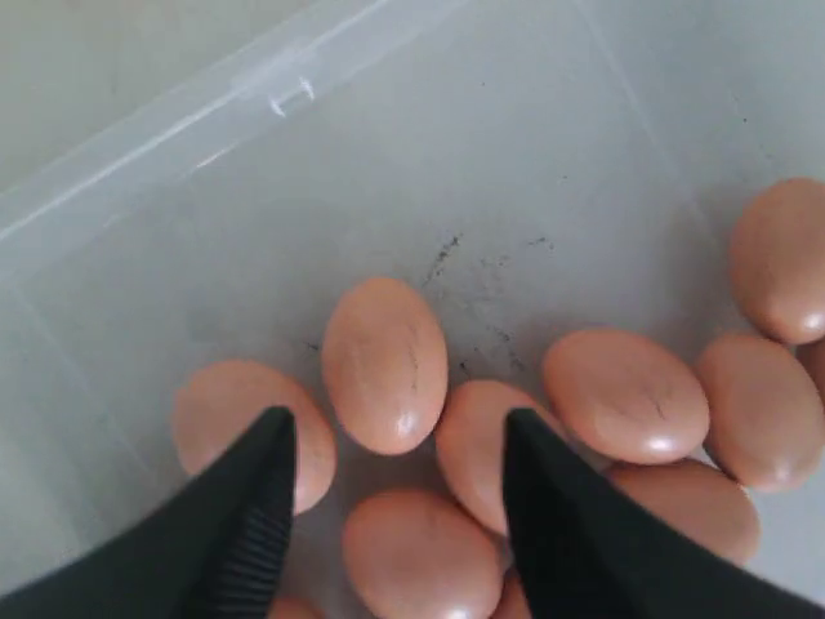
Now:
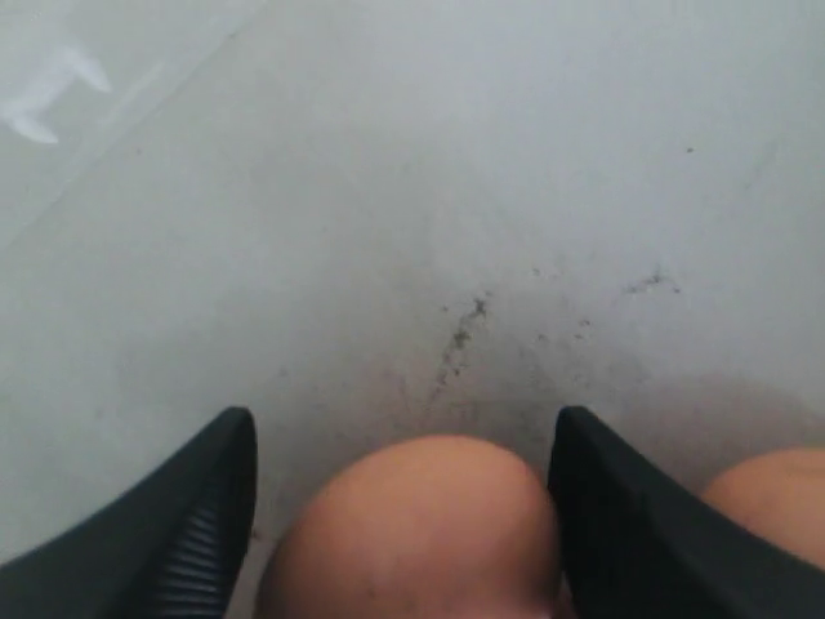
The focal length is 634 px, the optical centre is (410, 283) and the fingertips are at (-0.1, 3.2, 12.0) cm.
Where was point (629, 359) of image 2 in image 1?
[525, 279]
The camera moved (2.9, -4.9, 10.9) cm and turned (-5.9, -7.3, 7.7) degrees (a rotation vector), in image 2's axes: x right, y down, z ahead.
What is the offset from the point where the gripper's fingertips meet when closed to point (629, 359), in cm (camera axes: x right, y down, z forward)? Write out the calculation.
In image 1: (525, 279)
Lens distortion: small
With the camera's turn undone = (525, 279) rotated by (5.9, 7.3, -7.7) degrees = (606, 191)
Parallax in y = 191 - 359 = -168 px
Pixels from centre = 191 - 283 = -92 px
Depth = (focal length * move down - pixels from centre * move ahead) / parallax = (634 * (-4.9) - (-92) * 10.9) / (-168) = (-3106.6 - (-1002.8)) / (-168) = -2103.8 / (-168) = 12.5 cm
Right of the camera = (x - centre x) * depth / focal length = (629 - 410) * 12.5 / 634 = 4.3 cm
Down from the camera = (y - centre y) * depth / focal length = (359 - 283) * 12.5 / 634 = 1.5 cm
From the fingertips = (right, down, depth) - fingertips = (4.3, 1.5, 12.5) - (-0.1, 3.2, 12.0) = (4.4, -1.7, 0.5) cm
Between the fingers? maybe
